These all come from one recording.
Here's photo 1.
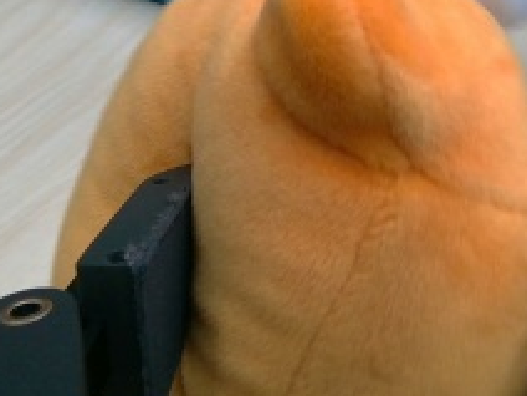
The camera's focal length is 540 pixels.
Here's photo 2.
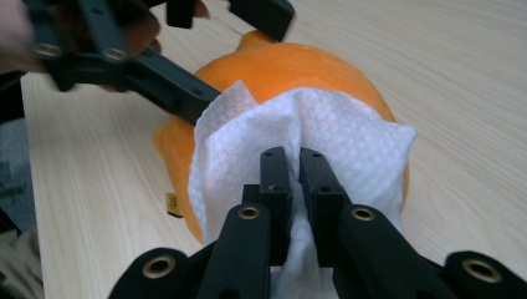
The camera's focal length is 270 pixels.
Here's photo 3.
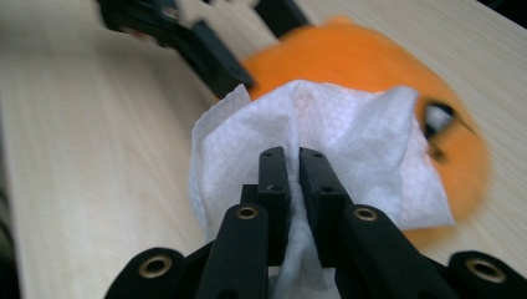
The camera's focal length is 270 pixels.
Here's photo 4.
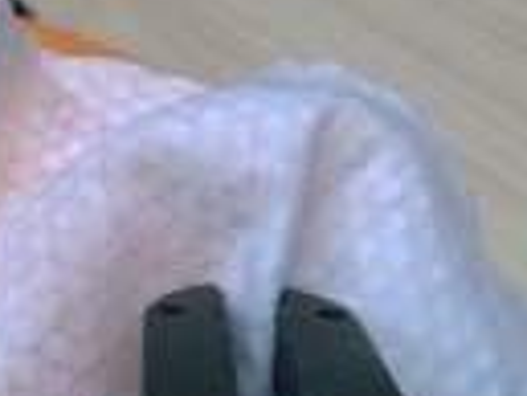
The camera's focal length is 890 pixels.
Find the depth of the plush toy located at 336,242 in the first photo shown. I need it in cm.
About 7.3 centimeters.
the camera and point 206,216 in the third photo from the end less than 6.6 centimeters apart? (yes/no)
No.
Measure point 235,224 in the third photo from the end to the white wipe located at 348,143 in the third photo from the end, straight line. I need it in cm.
It's about 6.8 centimeters.
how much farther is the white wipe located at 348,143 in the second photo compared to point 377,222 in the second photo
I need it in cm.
By about 4.8 centimeters.
